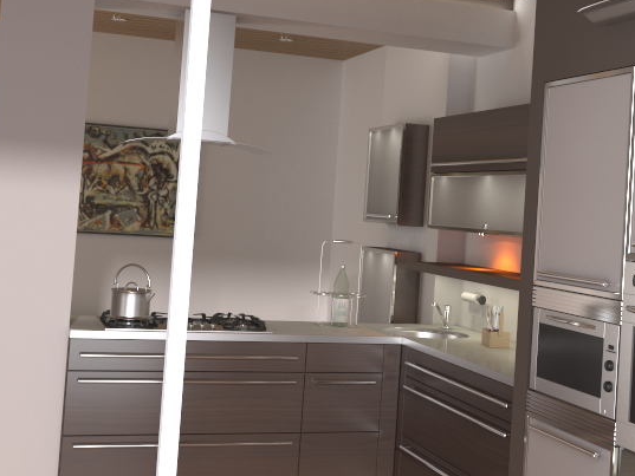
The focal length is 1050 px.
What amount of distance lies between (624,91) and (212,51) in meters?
2.31

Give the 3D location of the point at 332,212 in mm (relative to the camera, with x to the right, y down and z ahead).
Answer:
(123, -207, 8278)

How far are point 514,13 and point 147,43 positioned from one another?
10.9 feet

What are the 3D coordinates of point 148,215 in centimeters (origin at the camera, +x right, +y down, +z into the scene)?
(-124, -17, 785)

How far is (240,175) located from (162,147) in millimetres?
628

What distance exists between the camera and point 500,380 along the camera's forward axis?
4210mm

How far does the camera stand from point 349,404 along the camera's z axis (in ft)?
17.0

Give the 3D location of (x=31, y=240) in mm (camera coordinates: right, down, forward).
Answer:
(-1275, 6, 4794)

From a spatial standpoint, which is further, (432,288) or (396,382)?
(432,288)

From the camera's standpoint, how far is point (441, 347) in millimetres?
4916

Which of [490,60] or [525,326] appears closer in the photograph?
[525,326]

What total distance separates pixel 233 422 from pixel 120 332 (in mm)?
685

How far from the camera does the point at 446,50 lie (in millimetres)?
5665

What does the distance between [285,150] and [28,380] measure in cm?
372

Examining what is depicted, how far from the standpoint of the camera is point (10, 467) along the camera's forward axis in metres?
4.82

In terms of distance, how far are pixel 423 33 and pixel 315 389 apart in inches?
73.4

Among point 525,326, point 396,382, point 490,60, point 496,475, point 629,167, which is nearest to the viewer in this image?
point 629,167

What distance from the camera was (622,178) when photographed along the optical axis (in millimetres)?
3377

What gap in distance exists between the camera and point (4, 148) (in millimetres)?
4741

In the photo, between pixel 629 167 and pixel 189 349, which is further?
pixel 189 349

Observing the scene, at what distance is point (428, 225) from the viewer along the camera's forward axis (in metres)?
5.62

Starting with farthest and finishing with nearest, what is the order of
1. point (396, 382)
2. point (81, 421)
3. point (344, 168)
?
point (344, 168) > point (396, 382) > point (81, 421)

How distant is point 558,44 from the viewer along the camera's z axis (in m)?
3.80
